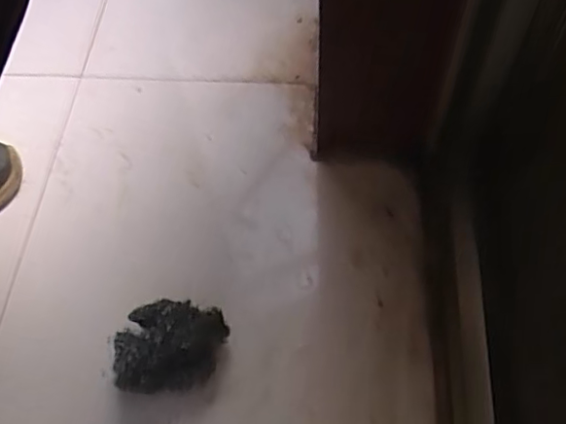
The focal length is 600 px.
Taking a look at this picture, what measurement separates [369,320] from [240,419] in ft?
0.468

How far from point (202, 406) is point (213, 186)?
22.4 cm

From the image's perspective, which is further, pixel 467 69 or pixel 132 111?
pixel 132 111

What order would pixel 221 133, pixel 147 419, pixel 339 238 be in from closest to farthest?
pixel 147 419, pixel 339 238, pixel 221 133

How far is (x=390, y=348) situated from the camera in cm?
52.9

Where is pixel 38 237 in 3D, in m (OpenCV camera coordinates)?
(-0.250, 0.026, 0.611)

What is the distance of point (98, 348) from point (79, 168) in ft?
0.672

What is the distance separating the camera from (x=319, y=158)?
636mm

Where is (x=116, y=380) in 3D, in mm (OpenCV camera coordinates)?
(-138, 140, 497)

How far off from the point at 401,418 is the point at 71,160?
0.427 meters

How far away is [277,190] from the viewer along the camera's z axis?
619mm

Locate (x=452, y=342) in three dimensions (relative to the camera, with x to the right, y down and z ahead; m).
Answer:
(0.147, 0.114, 0.520)

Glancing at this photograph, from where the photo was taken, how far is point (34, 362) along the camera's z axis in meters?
0.542

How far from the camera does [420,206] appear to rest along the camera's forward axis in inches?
23.13

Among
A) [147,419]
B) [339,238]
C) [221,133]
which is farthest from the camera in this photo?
[221,133]

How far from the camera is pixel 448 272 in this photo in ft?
1.811

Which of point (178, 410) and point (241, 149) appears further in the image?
point (241, 149)

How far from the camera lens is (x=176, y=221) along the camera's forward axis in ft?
2.004

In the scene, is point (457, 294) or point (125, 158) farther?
point (125, 158)

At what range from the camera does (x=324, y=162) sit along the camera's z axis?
0.637m

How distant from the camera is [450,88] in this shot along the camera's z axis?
1.809 ft

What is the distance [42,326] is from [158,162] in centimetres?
20.4

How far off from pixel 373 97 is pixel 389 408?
28.1 cm
